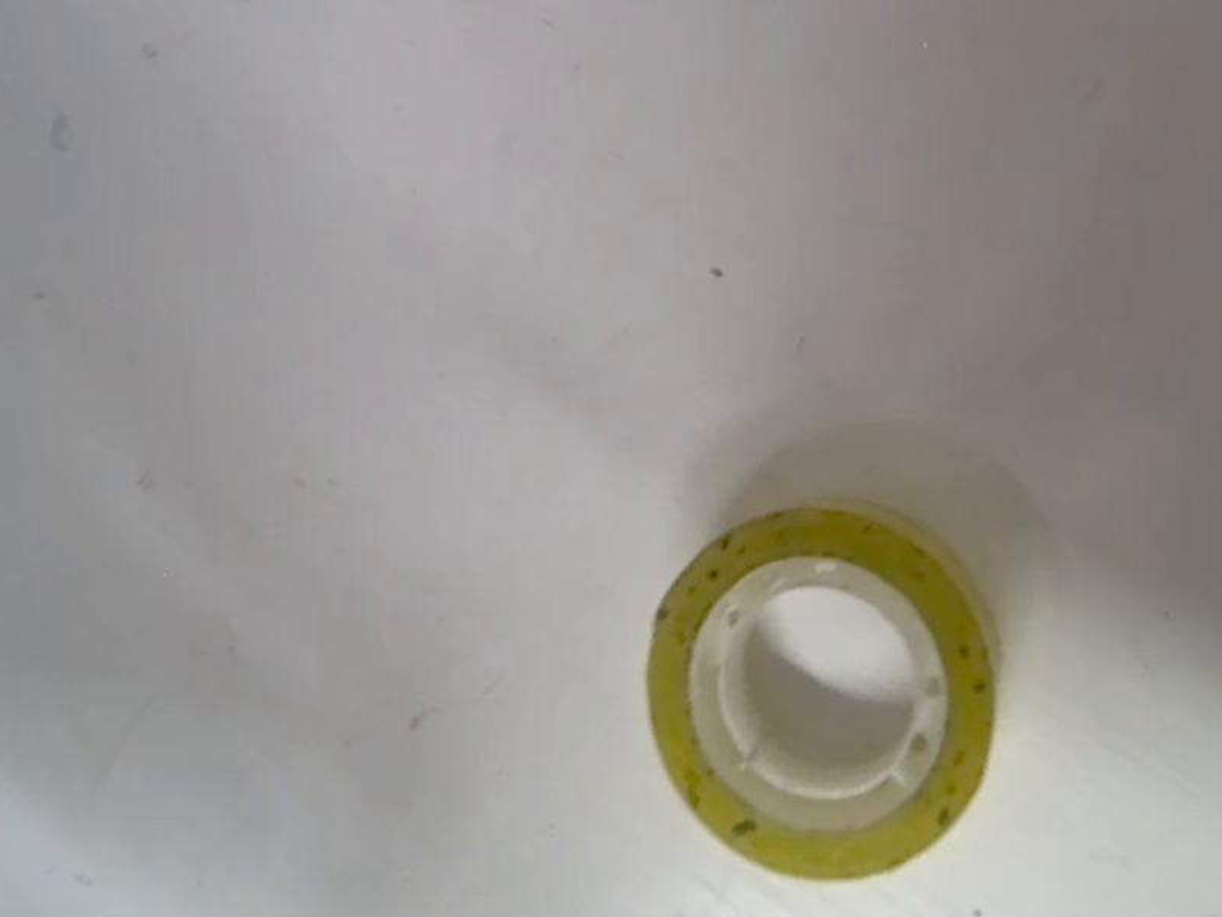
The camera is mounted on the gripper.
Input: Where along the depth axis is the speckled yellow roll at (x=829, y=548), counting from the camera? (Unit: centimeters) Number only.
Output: 13.9
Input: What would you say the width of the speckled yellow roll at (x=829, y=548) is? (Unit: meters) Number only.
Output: 0.047
